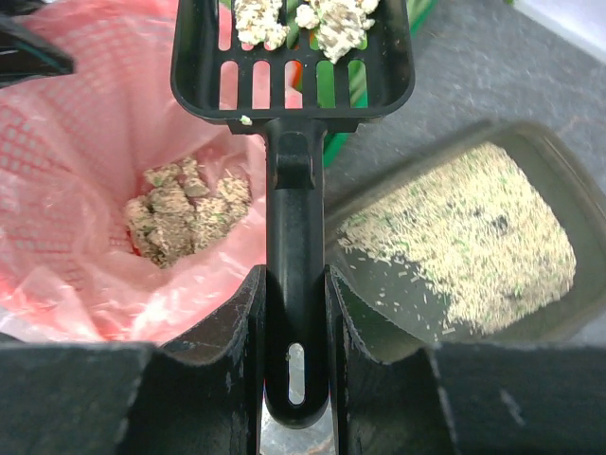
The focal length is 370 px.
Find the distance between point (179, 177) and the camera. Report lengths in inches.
around 18.3 in
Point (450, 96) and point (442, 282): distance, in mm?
around 259 mm
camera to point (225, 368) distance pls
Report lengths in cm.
around 6.1 cm
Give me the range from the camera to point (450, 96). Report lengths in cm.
around 51.4 cm
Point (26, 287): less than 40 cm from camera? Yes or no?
yes
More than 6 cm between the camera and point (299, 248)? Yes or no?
yes
